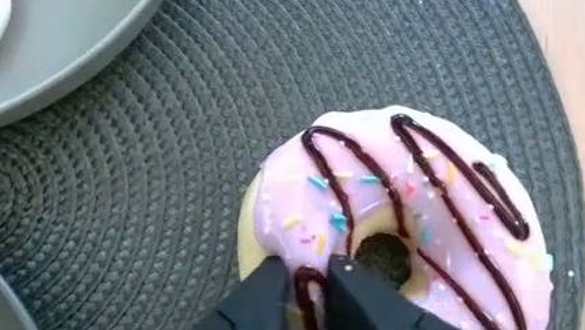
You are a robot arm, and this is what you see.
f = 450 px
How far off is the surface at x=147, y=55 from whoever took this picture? ~14 centimetres
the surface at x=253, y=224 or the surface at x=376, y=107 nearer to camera the surface at x=253, y=224
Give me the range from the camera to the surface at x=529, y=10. ~17 centimetres
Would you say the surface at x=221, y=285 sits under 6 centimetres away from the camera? no
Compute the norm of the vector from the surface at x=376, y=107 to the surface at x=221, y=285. ~7 centimetres
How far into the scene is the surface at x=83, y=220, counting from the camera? ~13 centimetres
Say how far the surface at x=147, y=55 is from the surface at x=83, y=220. ~6 centimetres
